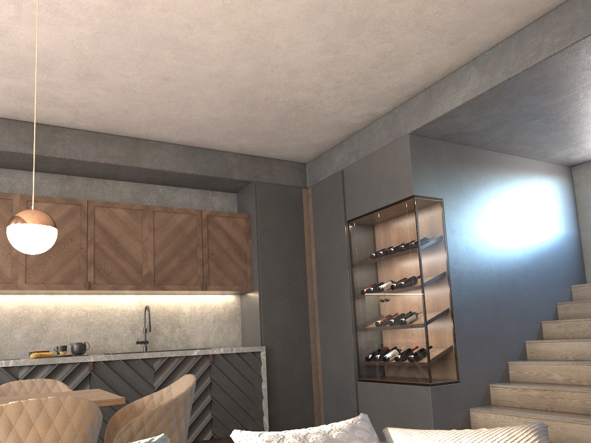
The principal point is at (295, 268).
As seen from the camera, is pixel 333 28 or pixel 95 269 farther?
pixel 95 269

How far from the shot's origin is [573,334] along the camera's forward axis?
4.75 meters

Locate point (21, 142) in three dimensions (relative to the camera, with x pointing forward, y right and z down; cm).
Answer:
(451, -242, -111)

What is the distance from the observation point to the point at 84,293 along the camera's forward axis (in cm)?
496

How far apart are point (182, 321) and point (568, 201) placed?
4387 mm

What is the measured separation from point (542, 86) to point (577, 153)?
186cm

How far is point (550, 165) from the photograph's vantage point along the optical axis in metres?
5.50

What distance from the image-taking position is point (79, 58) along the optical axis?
143 inches

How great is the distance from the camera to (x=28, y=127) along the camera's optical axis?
179 inches

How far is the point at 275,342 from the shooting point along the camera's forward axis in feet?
17.8

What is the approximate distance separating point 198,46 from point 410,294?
260 cm

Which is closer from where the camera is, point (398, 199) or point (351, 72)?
point (351, 72)

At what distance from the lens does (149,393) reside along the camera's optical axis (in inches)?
184

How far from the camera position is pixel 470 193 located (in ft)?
15.7

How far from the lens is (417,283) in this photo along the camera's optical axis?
4370mm

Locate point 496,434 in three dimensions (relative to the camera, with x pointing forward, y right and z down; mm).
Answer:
(1558, 613, 509)

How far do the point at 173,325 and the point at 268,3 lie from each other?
3.41 m

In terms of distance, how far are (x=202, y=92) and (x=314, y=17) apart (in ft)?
4.18

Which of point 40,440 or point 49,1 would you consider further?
point 49,1

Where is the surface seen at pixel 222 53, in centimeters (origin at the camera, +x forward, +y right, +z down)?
(365, -52, -154)

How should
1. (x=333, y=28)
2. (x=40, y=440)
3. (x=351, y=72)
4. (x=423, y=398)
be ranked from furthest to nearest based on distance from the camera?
(x=423, y=398) > (x=351, y=72) > (x=333, y=28) > (x=40, y=440)

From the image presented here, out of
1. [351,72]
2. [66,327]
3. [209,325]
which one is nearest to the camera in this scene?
[351,72]

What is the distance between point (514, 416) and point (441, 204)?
1.87 meters
